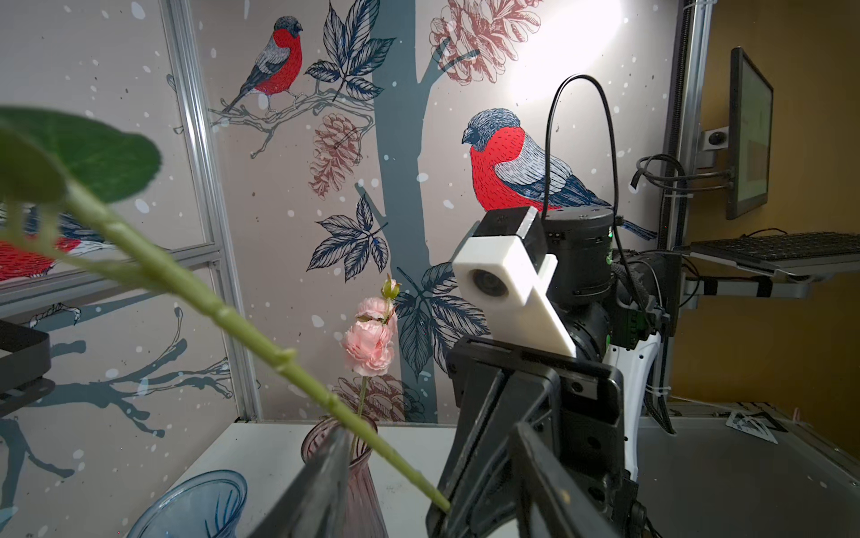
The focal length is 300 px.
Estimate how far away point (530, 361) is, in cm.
18.2
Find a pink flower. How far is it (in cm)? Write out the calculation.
Pixel: (368, 346)
Edge pixels: (345, 348), (393, 347)
Size in the image = √((393 − 345)² + (348 − 347)²) = 48 px
Actual size ≈ 6.5 cm
Distance from the camera = focal length × actual size ÷ size in the image = 300 × 6.5 ÷ 48 = 40.6 cm
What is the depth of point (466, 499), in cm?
12.8
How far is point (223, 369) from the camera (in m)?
0.764
